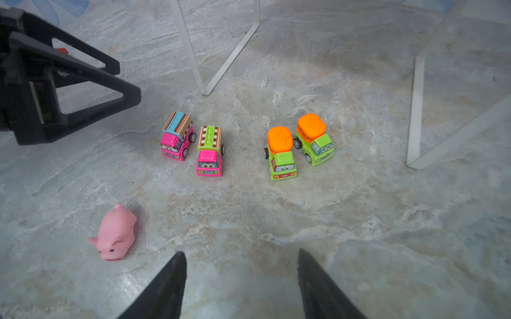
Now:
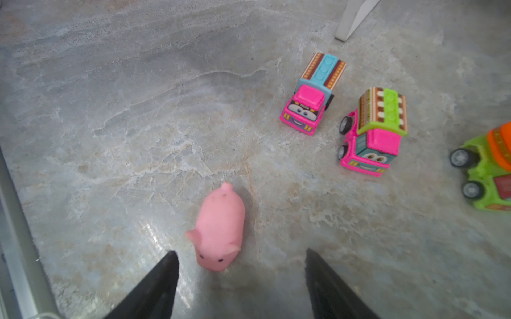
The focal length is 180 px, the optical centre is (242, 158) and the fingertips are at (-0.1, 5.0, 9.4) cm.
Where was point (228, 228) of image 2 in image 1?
[115, 230]
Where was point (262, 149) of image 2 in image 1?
[152, 177]
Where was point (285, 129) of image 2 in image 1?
[168, 160]
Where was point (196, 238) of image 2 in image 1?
[94, 241]
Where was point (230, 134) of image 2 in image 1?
[131, 173]
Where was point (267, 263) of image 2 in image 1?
[153, 248]
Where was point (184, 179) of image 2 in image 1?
[99, 210]
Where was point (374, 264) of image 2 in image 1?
[218, 229]
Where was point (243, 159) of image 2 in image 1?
[140, 187]
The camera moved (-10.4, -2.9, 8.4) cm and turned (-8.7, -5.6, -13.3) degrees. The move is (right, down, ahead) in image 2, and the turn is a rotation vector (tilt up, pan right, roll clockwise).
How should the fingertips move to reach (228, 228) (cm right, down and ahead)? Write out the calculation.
Match in image 1: (115, 230)
Lens distortion: small
With the camera's turn undone = (115, 230) rotated by (8.7, 5.6, 13.3) degrees = (135, 171)
Parallax in x = 135 - 228 = -93 px
Pixels from centre = 135 - 242 = -107 px
Depth = (focal length * move right - pixels from centre * move ahead) / parallax = (180 * (-10.4) - (-107) * 8.4) / (-93) = (-1872 - (-898.8)) / (-93) = -973.2 / (-93) = 10.5 cm
Right of the camera ~ -0.8 cm
Down from the camera ~ 3.8 cm
Offset = (right, down, depth) - fingertips = (-0.8, 3.8, 10.5) - (-0.1, 5.0, 9.4) = (-0.7, -1.2, 1.1) cm
Between the fingers? maybe
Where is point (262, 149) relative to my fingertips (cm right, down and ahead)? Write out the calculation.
Match in image 1: (152, 177)
Lens distortion: small
With the camera's turn undone = (152, 177) rotated by (8.7, 5.6, 13.3) degrees = (174, 131)
Parallax in x = 174 - 262 = -88 px
Pixels from centre = 174 - 242 = -68 px
Depth = (focal length * move right - pixels from centre * move ahead) / parallax = (180 * (-10.4) - (-68) * 8.4) / (-88) = (-1872 - (-571.2)) / (-88) = -1300.8 / (-88) = 14.8 cm
Right of the camera = (x - centre x) * depth / focal length = (262 - 242) * 14.8 / 180 = 1.6 cm
Down from the camera = (y - centre y) * depth / focal length = (149 - 158) * 14.8 / 180 = -0.7 cm
Offset = (right, down, depth) - fingertips = (1.6, -0.7, 14.8) - (-0.1, 5.0, 9.4) = (1.7, -5.7, 5.4) cm
Between the fingers? no
